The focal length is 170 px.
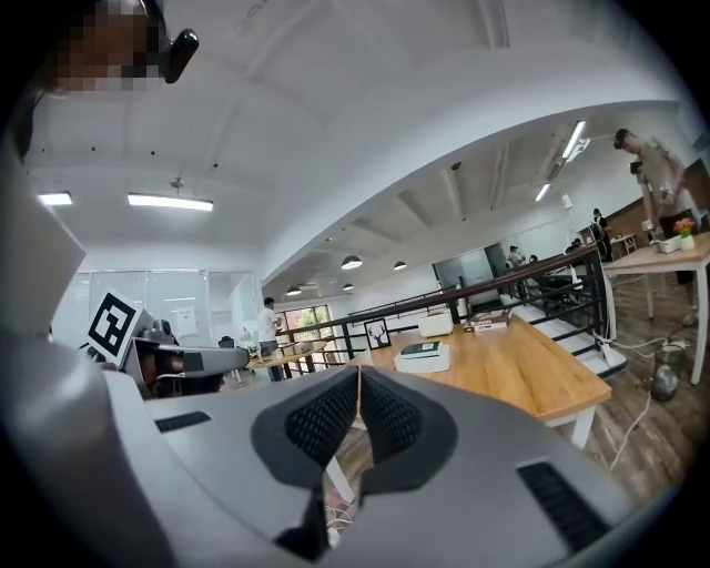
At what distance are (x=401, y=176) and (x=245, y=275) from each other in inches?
137.50

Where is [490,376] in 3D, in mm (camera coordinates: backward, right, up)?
(-387, 401, -279)

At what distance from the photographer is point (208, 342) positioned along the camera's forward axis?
2239mm

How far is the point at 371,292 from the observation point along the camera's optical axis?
24.705ft

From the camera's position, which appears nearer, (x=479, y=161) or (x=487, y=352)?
(x=487, y=352)

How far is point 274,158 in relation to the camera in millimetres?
2227

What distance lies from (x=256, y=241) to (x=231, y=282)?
43.08 inches

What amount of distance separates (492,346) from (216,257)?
4100 mm

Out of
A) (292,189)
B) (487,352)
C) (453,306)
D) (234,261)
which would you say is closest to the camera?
(487,352)

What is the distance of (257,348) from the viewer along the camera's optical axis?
1.806 m

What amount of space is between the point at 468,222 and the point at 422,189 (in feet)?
9.088

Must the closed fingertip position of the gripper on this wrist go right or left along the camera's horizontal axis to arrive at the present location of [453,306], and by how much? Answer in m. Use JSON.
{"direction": "right", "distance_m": 0.799}

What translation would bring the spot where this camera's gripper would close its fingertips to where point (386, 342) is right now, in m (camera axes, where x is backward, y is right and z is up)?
(-0.995, 0.203, -0.344)

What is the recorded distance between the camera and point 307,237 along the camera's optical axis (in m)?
2.341

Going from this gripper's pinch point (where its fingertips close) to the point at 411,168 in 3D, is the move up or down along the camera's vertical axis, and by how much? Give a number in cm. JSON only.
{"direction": "up", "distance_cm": 117.8}

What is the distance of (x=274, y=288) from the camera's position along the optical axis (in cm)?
574.9

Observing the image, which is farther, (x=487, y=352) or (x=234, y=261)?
(x=234, y=261)

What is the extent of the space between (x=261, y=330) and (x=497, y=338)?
332.6cm

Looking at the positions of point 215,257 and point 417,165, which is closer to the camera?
point 417,165

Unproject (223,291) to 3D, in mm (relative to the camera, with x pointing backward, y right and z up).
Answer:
(-3210, -3059, -158)

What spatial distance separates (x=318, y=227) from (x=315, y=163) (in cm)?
115.3

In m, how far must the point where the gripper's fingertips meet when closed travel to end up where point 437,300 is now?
1.422

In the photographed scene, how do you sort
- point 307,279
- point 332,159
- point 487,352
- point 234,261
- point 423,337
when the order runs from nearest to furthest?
point 487,352 < point 423,337 < point 332,159 < point 234,261 < point 307,279

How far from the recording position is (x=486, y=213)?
489.6cm

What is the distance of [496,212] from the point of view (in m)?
4.676

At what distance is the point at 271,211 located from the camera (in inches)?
124.60

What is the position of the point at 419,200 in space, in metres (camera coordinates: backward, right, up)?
(-4.402, 1.801, 2.446)
